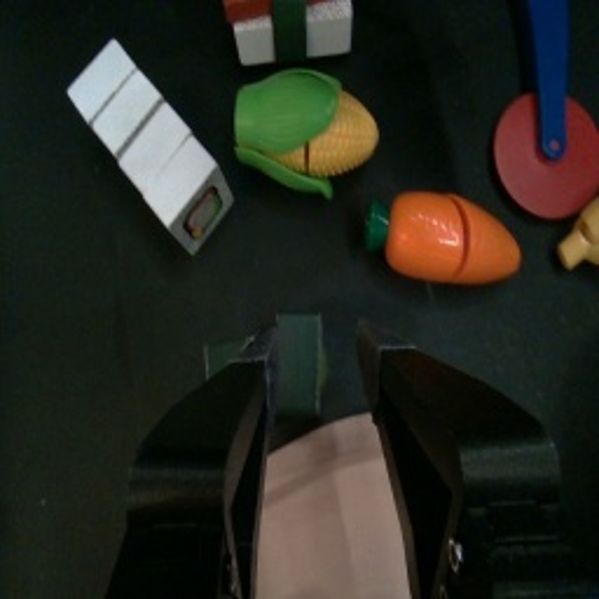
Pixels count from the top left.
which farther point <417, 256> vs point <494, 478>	point <417, 256>
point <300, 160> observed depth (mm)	196
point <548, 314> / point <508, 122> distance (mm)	88
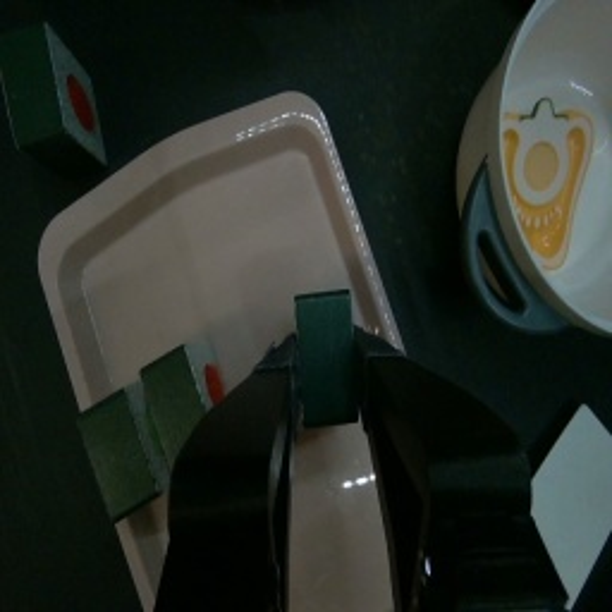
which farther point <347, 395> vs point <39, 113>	point <39, 113>
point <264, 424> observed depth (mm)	86
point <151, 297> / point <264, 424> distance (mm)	118
